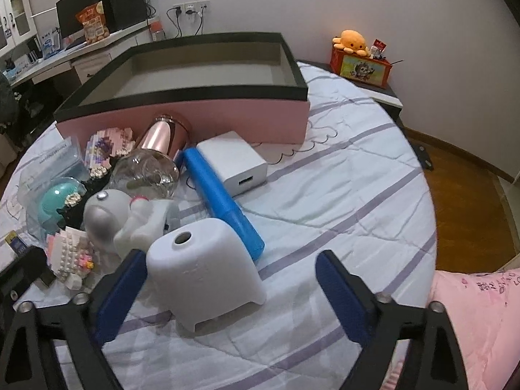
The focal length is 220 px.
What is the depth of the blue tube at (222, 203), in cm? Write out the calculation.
Real span ≈ 1.8 cm
Opposite edges: (209, 213), (232, 197)
Apparent span = √((232 - 209)² + (213 - 197)²) = 28 px
Distance from the camera = focal length · real span / apparent span = 220 · 1.8 / 28 = 14.1 cm
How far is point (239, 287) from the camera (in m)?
0.102
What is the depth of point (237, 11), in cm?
99.8
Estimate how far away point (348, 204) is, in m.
0.156
